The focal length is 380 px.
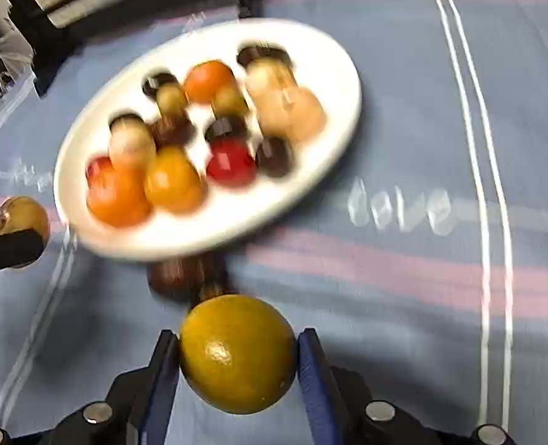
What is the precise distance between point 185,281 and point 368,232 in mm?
109

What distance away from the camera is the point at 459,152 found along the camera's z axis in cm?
22.6

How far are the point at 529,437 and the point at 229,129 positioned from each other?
26.3cm

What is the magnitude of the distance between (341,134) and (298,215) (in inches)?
2.27

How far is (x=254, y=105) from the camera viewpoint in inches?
11.39

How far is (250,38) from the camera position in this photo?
334 mm

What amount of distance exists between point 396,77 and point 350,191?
115 millimetres

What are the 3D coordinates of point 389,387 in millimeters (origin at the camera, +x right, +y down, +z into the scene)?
(57, 79, 167)

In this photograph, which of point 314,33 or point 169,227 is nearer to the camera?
point 169,227

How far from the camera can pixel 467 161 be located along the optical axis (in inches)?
8.69

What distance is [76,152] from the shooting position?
30.9 centimetres

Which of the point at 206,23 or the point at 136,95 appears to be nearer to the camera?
the point at 136,95

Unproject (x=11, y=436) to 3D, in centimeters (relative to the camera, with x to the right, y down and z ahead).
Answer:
(-18.9, 15.5, 19.6)

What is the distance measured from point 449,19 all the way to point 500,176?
0.188m

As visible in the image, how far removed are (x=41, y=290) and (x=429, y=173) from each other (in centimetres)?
30.4

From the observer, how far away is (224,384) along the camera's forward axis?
102 millimetres

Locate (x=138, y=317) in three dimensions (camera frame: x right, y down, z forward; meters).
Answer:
(-0.088, 0.061, 0.230)

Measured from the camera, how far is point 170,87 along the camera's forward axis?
316 mm

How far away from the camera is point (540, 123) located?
215mm

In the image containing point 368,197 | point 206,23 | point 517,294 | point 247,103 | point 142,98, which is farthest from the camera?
point 206,23

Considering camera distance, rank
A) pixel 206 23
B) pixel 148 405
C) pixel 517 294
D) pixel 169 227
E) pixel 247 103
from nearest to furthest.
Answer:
1. pixel 148 405
2. pixel 517 294
3. pixel 169 227
4. pixel 247 103
5. pixel 206 23

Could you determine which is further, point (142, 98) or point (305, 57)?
point (142, 98)

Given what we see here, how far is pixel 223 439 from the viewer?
0.175 meters
